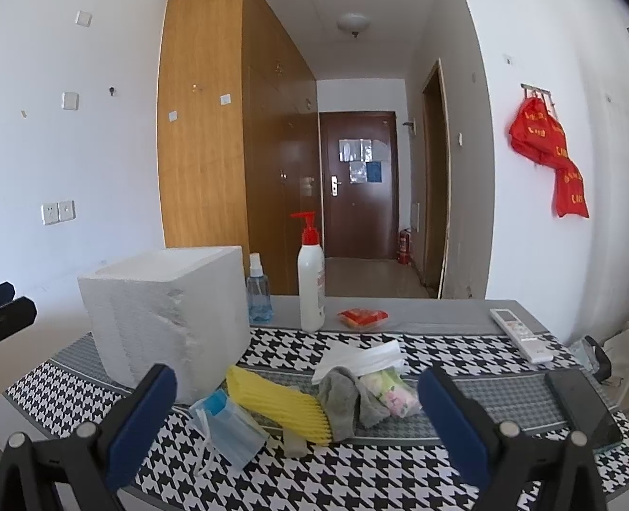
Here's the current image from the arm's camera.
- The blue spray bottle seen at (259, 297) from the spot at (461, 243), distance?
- About 160.0 cm.
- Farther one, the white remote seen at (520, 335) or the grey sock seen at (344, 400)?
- The white remote.
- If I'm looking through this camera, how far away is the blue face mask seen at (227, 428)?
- About 19.8 cm.
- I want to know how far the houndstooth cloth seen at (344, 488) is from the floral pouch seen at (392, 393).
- About 11.9 cm.
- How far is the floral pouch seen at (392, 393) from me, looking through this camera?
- About 28.3 cm.
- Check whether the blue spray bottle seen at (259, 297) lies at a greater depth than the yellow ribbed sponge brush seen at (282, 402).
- Yep.
